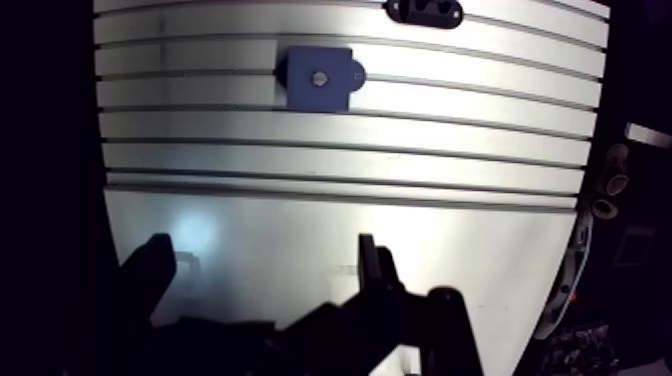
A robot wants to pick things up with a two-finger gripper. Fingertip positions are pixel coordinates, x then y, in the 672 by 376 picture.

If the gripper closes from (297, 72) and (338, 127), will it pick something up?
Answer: No

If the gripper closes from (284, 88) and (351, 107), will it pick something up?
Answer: Yes

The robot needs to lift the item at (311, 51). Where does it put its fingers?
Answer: [[284, 74], [357, 78]]

